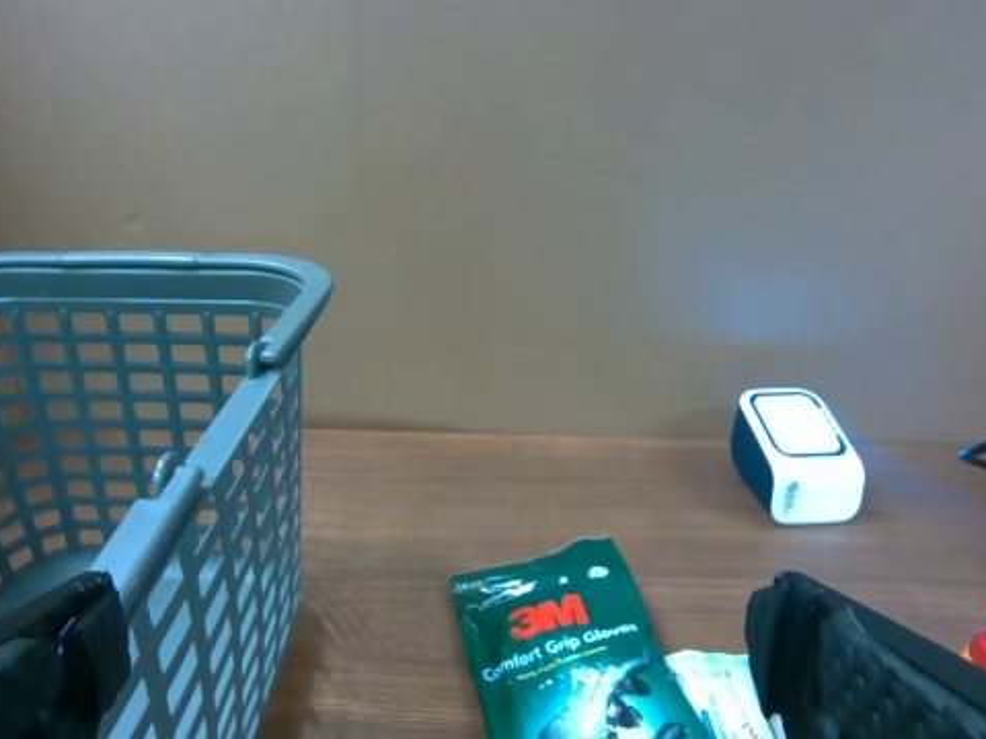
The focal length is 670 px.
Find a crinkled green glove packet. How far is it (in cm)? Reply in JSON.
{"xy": [565, 659], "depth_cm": 45.0}
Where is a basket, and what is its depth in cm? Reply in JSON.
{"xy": [19, 382], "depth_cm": 50.9}
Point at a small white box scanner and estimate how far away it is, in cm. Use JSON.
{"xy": [795, 454], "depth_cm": 62.4}
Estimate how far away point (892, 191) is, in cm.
64.4
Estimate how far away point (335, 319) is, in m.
0.75
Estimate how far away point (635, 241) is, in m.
0.68
